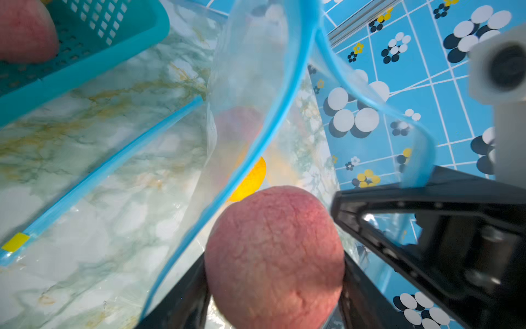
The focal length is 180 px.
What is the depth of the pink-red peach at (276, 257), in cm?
8.0
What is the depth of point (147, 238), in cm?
24.4
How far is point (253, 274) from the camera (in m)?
0.074
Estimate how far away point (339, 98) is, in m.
0.685
